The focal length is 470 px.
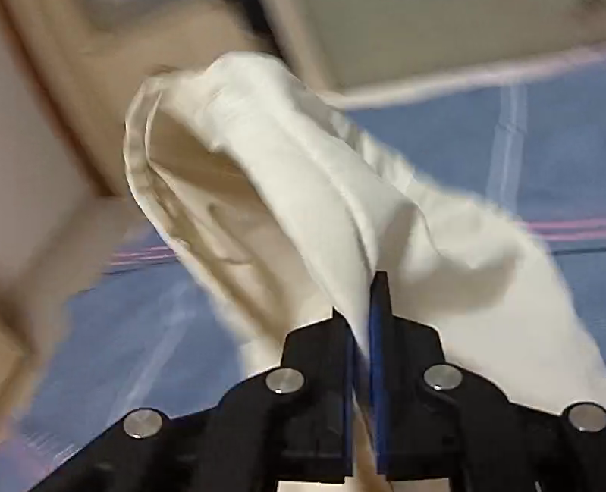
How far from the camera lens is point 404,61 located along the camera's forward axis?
2.372 ft

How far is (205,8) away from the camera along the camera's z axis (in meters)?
0.810

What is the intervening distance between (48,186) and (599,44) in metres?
2.042

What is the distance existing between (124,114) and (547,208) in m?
1.010

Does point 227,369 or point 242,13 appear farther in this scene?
point 242,13

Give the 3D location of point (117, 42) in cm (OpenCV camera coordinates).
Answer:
(-43.7, -43.9, 93.1)

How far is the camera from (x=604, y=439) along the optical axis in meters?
0.061

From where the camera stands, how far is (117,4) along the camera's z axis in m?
0.887

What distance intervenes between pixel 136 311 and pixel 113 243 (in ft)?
4.477

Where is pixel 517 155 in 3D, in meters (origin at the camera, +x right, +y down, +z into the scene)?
(0.210, -0.086, 0.419)

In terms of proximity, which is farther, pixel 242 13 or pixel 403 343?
pixel 242 13

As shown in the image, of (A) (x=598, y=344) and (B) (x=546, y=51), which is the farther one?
(B) (x=546, y=51)

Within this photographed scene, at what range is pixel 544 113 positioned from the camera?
0.447 metres

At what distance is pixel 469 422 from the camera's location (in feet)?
0.230

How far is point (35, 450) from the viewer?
0.349 m

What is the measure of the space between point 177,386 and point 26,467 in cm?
17.3

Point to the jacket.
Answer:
[309, 191]

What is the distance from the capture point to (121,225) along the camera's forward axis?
1.805m
